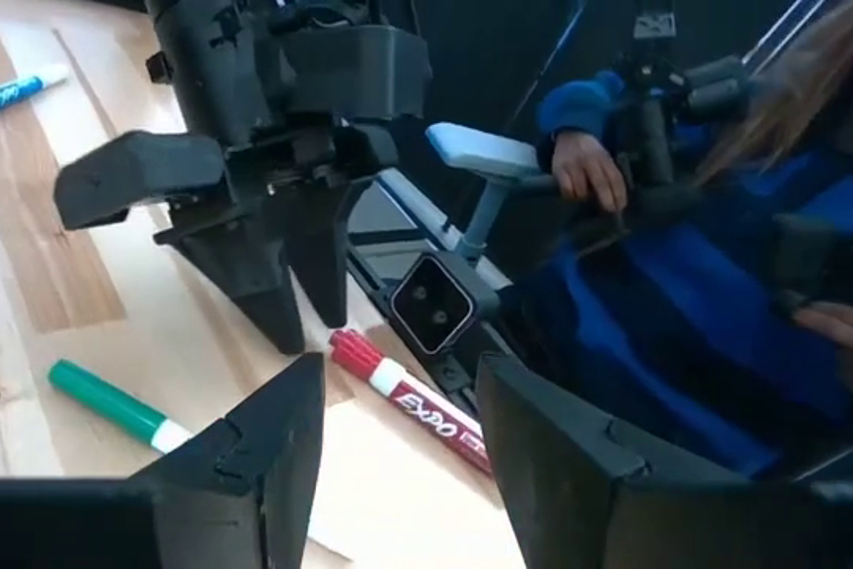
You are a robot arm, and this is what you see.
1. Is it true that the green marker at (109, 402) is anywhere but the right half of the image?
Yes.
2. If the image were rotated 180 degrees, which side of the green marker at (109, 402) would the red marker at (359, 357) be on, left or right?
Left.
